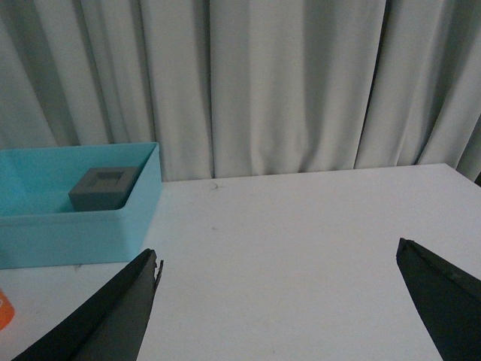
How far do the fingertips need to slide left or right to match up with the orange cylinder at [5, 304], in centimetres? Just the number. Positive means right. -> -30.1
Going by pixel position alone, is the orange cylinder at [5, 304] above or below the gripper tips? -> below
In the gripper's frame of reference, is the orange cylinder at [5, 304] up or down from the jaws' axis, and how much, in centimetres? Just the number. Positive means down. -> 24.5
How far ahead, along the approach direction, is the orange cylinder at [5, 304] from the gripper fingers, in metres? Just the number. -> 0.167
